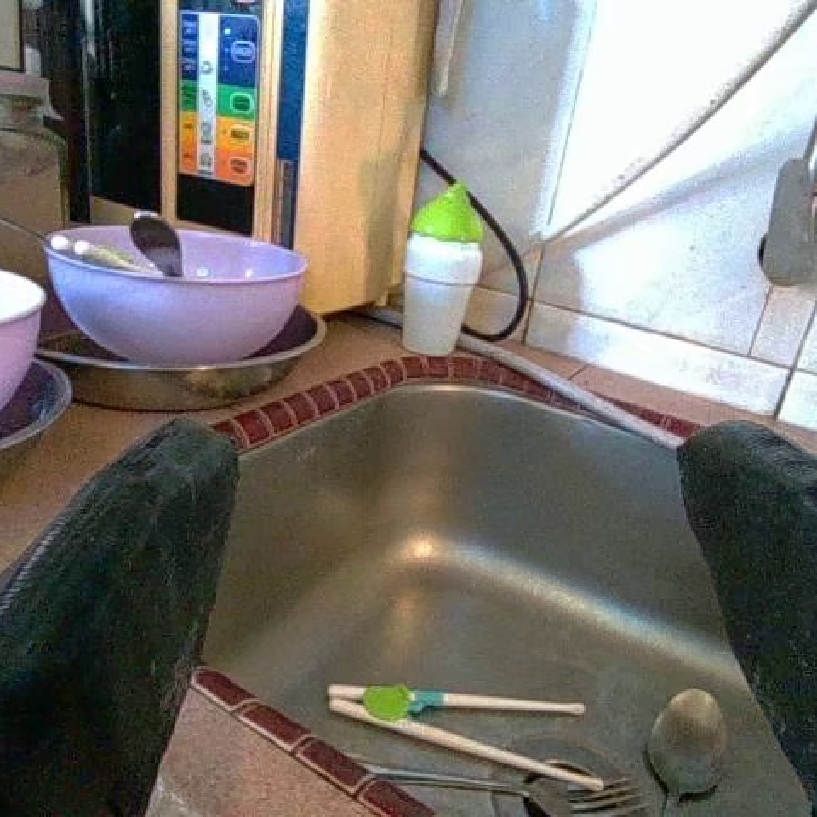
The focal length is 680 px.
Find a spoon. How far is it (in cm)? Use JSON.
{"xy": [688, 742], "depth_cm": 38.4}
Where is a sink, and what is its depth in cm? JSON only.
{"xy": [458, 530], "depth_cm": 49.0}
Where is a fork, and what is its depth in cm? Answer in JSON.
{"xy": [543, 788], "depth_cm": 35.4}
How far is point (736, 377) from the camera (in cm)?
47.8
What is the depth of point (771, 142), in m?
0.433
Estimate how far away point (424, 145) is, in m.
0.550
